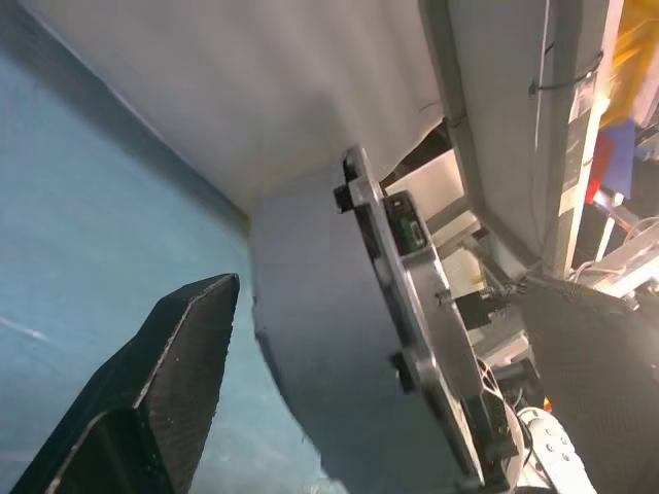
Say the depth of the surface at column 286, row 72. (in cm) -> 61.9
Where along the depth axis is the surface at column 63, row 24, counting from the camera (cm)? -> 46.8
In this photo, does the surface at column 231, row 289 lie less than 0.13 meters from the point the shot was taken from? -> yes
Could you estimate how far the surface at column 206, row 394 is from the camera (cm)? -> 8.1
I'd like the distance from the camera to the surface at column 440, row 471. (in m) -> 0.090
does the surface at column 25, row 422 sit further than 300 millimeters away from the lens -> no
